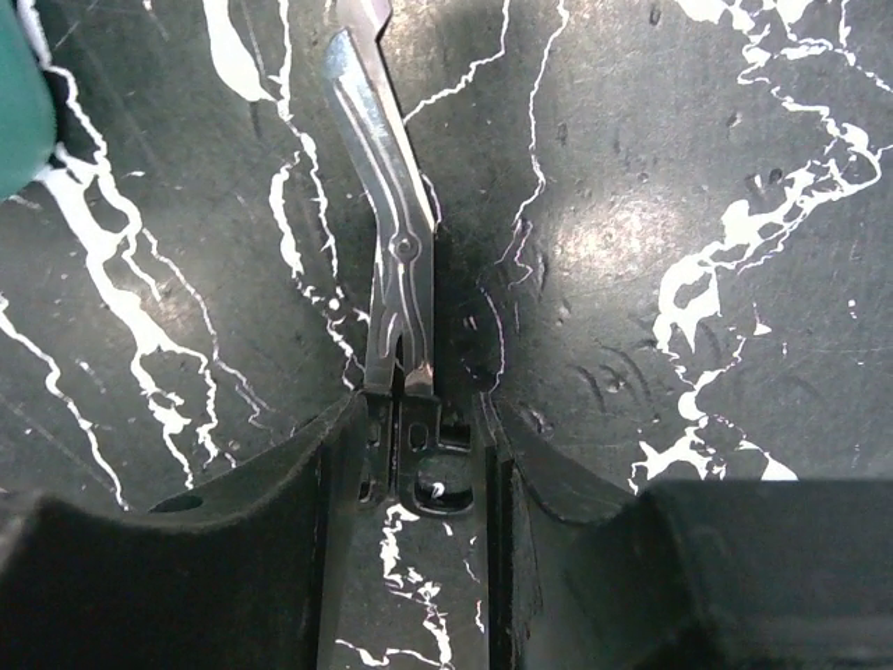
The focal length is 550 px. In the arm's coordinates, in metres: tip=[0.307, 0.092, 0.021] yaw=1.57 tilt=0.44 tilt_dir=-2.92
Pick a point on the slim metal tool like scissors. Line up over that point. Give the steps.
Slim metal tool like scissors: at (405, 415)
Where the gripper would land: (420, 392)
Error right in the image: about -0.004 m
Error up in the image: about -0.007 m
Image right, in the arm's axes = (cos(yaw), sin(yaw)) = (cos(1.57), sin(1.57)) = (0.001, 1.000)
Image up, in the arm's axes = (-sin(yaw), cos(yaw)) = (-1.000, 0.001)
Move = error right * image right + error up * image up = -0.004 * (0.001, 1.000) + (-0.007) * (-1.000, 0.001) = (0.007, -0.004) m
Goal = tip + move = (0.307, 0.092) + (0.007, -0.004) = (0.314, 0.088) m
Distance to move = sqrt(0.007^2 + (-0.004)^2) = 0.008 m
Lined up already (within 0.02 m)? 0.008 < 0.02, so yes
